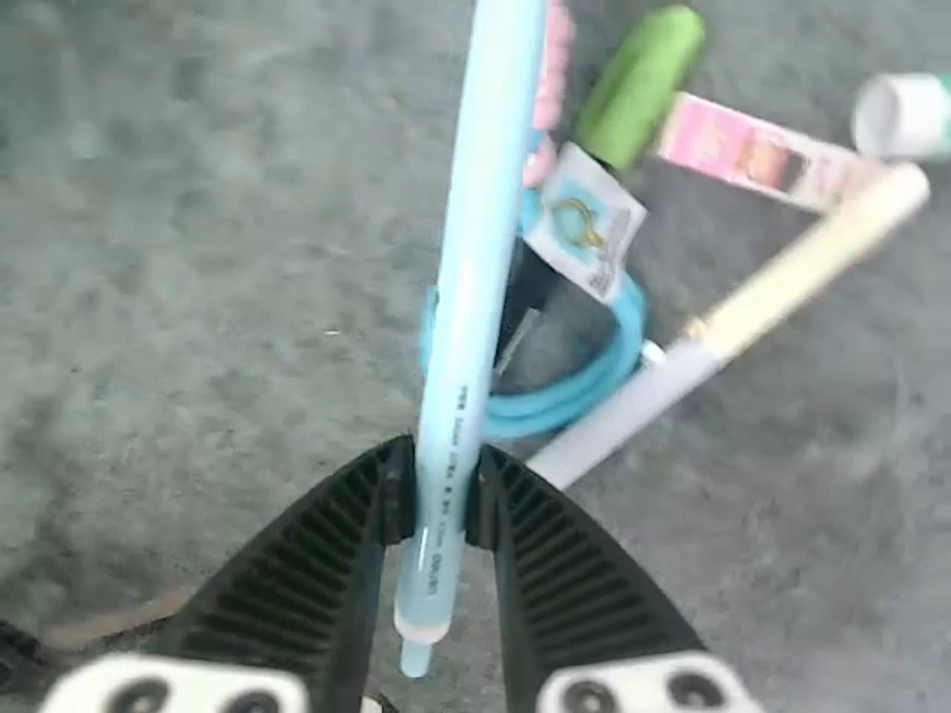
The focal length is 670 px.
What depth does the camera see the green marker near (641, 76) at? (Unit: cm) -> approximately 16.4 centimeters
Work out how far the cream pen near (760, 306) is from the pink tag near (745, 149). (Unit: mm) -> approximately 39 millimeters
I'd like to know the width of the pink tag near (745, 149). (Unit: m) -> approximately 0.016 meters
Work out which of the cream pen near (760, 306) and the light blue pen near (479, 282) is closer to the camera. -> the light blue pen
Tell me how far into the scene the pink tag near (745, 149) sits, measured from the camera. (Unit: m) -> approximately 0.167 meters
